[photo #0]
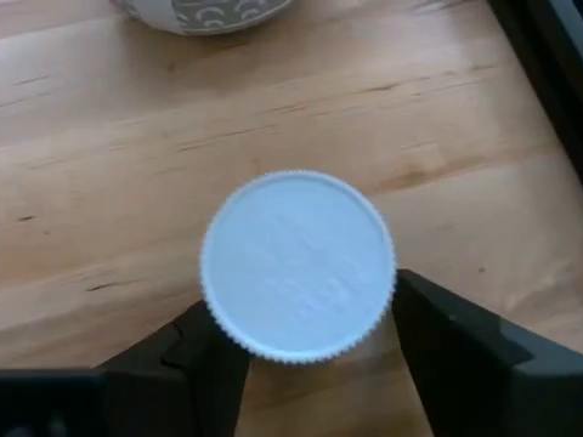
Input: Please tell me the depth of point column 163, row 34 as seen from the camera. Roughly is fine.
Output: approximately 6 in
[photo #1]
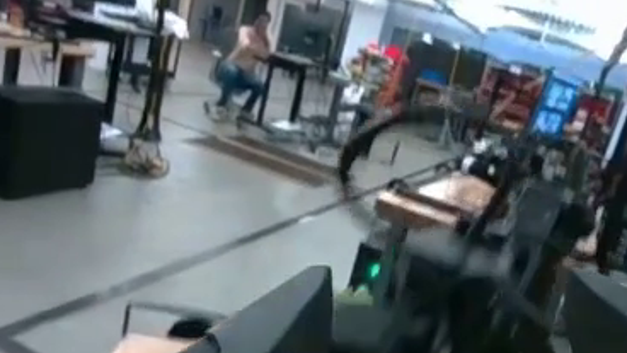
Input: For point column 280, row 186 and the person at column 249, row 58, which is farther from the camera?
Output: the person at column 249, row 58
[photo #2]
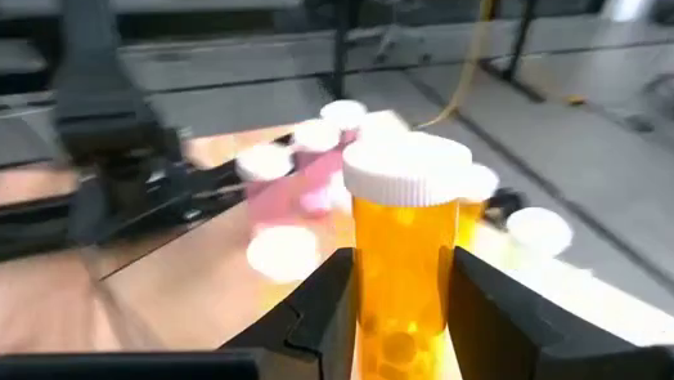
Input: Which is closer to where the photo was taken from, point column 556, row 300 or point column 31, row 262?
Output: point column 556, row 300
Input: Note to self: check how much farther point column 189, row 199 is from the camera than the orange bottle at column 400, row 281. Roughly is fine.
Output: approximately 15 in
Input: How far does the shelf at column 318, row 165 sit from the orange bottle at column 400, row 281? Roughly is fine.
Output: approximately 7 in
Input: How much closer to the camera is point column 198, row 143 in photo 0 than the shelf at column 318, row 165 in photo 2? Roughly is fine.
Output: 5 in
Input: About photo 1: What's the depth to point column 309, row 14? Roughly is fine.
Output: approximately 217 in
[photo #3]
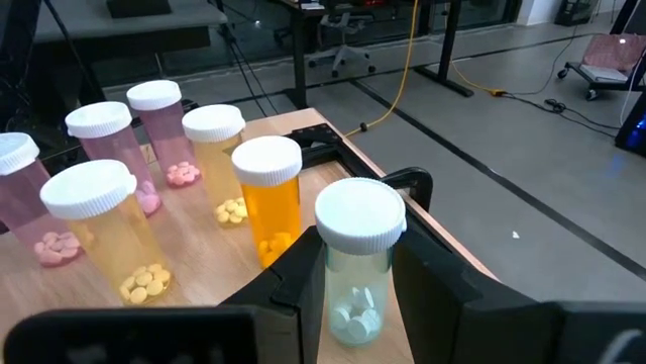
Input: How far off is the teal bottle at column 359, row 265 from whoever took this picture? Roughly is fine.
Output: approximately 4 in
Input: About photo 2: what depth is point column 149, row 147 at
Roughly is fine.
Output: approximately 17 in
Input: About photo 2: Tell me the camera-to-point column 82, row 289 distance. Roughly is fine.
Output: approximately 16 in
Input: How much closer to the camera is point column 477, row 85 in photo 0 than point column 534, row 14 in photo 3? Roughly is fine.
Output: 163 in
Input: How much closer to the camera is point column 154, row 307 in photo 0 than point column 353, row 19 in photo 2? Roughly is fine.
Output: 129 in
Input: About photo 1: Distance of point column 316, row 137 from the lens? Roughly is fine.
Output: approximately 229 in
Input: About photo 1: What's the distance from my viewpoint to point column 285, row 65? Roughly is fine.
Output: approximately 228 in
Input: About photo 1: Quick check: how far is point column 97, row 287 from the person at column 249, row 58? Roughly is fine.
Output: approximately 138 in
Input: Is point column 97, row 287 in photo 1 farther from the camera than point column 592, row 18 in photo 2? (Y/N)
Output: N
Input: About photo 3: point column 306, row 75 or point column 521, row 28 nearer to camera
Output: point column 306, row 75
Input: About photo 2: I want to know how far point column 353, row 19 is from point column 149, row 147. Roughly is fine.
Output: approximately 129 in
